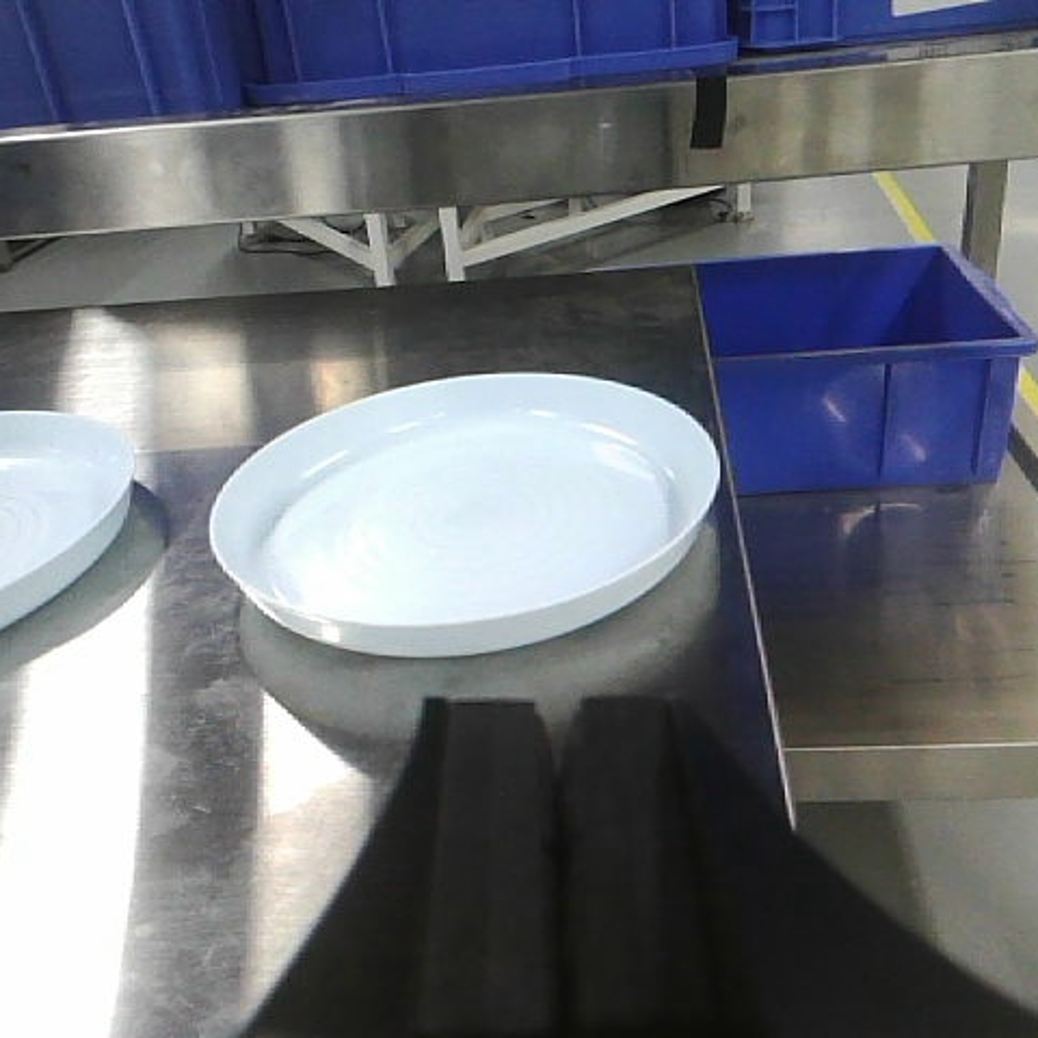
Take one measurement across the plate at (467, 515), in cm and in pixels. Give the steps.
Real span ≈ 17.4 cm
Opposite edges: (216, 557), (719, 473)
Span in the image = √((719 − 216)² + (557 − 473)²) = 510 px
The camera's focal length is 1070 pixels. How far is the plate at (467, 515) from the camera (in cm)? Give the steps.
Distance from the camera = focal length × real span ÷ span in the image = 1070 × 17.4 ÷ 510 = 36.5 cm
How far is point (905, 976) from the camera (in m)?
0.071
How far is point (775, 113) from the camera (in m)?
0.579
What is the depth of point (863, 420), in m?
1.139
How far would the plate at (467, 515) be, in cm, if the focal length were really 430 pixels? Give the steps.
Distance from the camera = focal length × real span ÷ span in the image = 430 × 17.4 ÷ 510 = 14.7 cm
